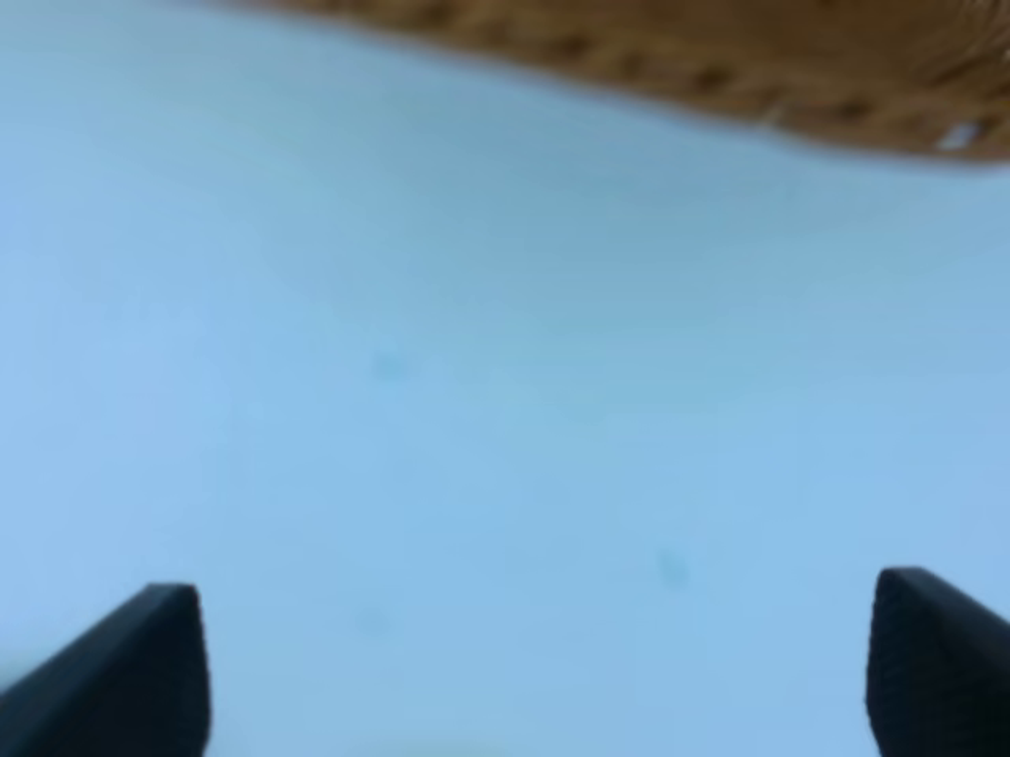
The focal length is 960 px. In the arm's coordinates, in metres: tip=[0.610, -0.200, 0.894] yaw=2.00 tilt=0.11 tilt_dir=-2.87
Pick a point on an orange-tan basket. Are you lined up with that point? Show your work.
Orange-tan basket: at (881, 74)
Spot straight below the gripper: (488, 321)
Error right in the image ~ 0.094 m
Error up in the image ~ 0.069 m
Image right, in the arm's axes = (cos(yaw), sin(yaw)) = (cos(2.00), sin(2.00)) = (-0.416, 0.909)
Image up, in the arm's axes = (-sin(yaw), cos(yaw)) = (-0.909, -0.416)
Move = error right * image right + error up * image up = 0.094 * (-0.416, 0.909) + 0.069 * (-0.909, -0.416) = (-0.102, 0.057) m
Goal = tip + move = (0.610, -0.200) + (-0.102, 0.057) = (0.508, -0.143) m
Length of the move = sqrt((-0.102)**2 + 0.057**2) = 0.117 m
Lined up (within 0.02 m)? 0.117 >= 0.02, so no
